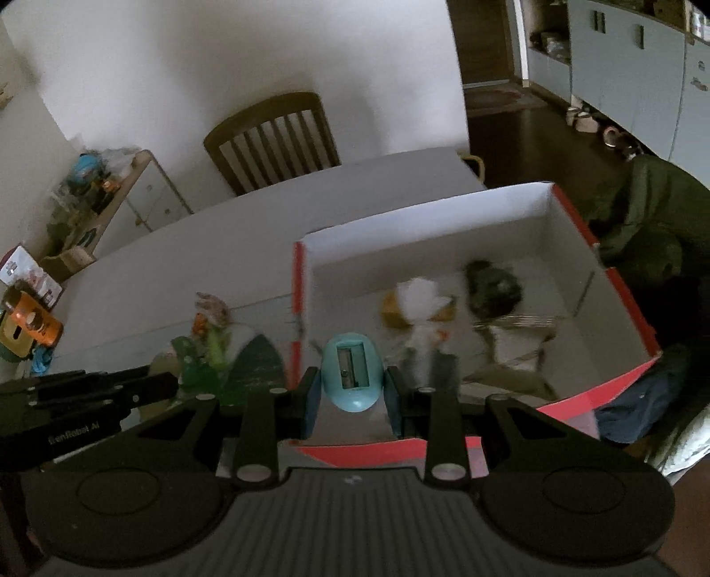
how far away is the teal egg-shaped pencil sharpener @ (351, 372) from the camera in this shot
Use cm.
approximately 13.7 cm
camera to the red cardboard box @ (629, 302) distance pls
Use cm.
approximately 19.3 cm
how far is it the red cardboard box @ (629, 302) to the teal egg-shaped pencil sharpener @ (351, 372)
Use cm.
approximately 22.7 cm
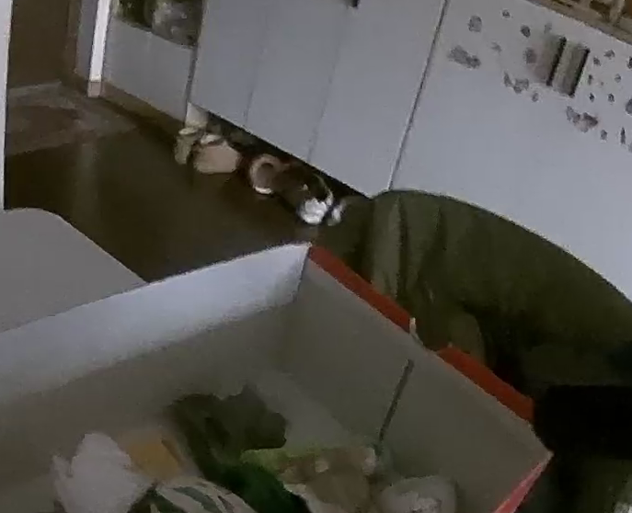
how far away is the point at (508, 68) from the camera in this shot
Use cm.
approximately 180.9 cm
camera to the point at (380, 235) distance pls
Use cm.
approximately 80.0 cm
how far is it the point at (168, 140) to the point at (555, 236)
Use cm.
approximately 160.2 cm
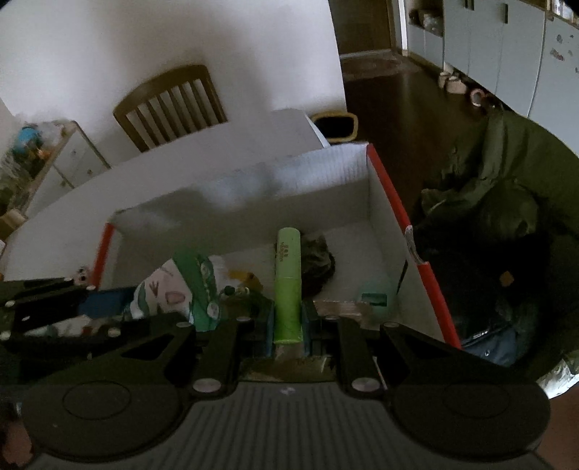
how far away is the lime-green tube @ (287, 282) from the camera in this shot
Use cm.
approximately 15.2 cm
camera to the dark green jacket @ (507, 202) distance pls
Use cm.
approximately 36.0 cm
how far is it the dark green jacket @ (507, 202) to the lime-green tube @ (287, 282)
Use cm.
approximately 45.3 cm
